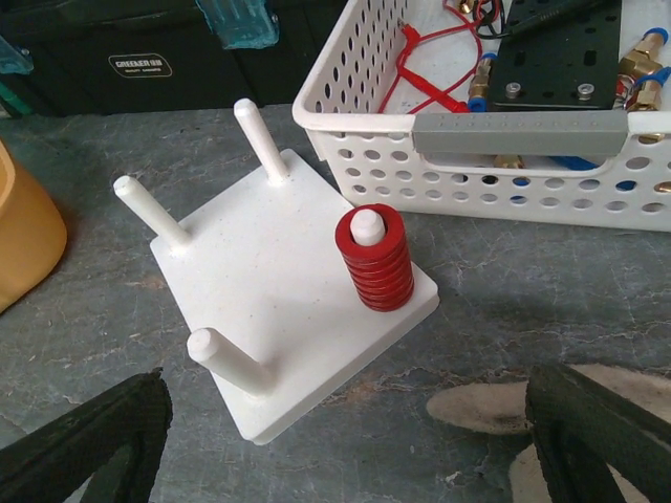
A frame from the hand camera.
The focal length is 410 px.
what is distance of the white perforated basket at (367, 146) to the camera
[millimeters] 204 millimetres
What lateral and vertical jog brings the TCP onto the line toward the white perforated basket at (367, 146), in millimeters? Right by 14 millimetres / up by 27 millimetres
aligned with the red spring at (381, 267) within 10 millimetres? Write 1 for yes and 0 for no. 0
I need the approach-axis distance from the fingertips to the red spring at (381, 267). [millimeters] 78 millimetres
